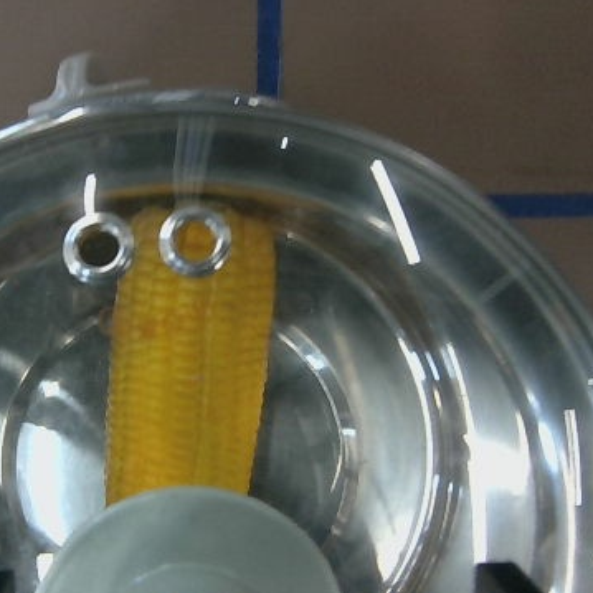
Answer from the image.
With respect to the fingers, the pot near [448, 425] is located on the right.
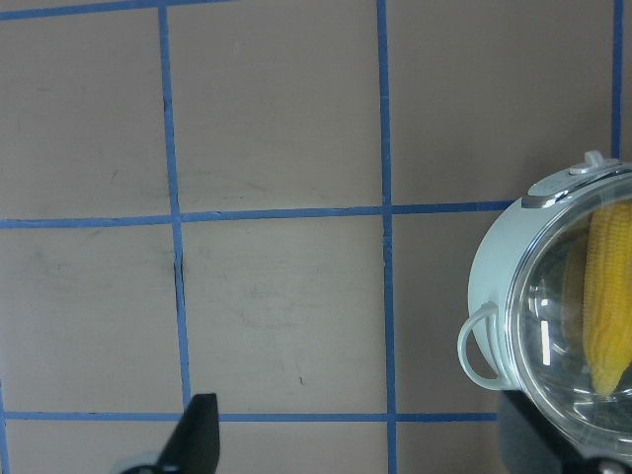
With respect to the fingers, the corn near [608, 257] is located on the right.
